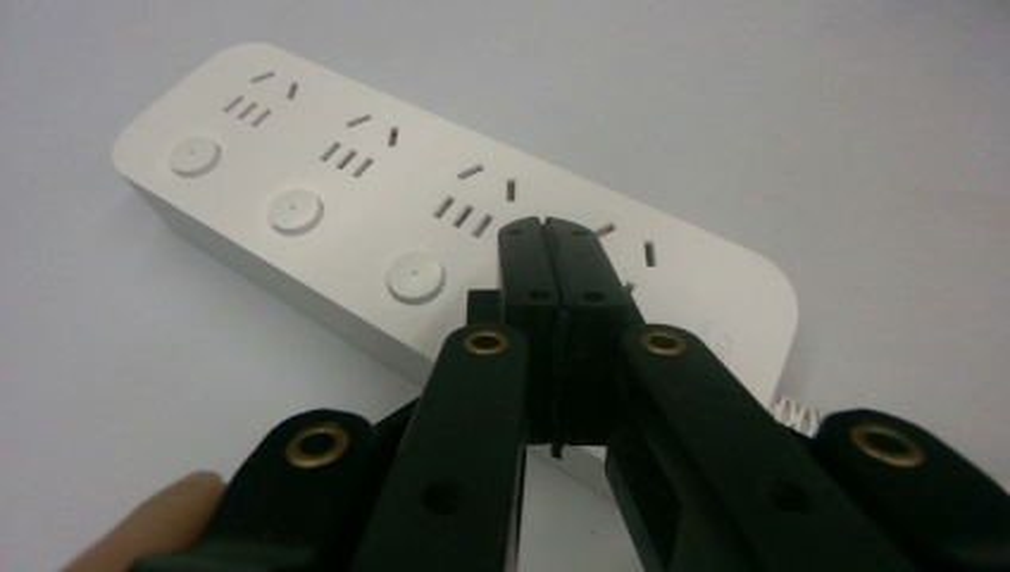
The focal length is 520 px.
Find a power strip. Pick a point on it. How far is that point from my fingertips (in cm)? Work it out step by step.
Where the fingertips would meet: pixel (551, 295), depth ≈ 11.2 cm
Power strip: pixel (341, 194), depth ≈ 15.2 cm
Ahead = object depth - fingertip depth = 15.2 - 11.2 = 4.0 cm
Right of the fingertips ≈ -5.8 cm
Down from the fingertips ≈ -2.9 cm
Total distance = sqrt(ahead^2 + right^2 + down^2) = sqrt(4.0^2 + (-5.8)^2 + (-2.9)^2) = 7.6 cm
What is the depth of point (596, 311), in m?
0.082
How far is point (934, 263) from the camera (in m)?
0.166
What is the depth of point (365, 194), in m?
0.151
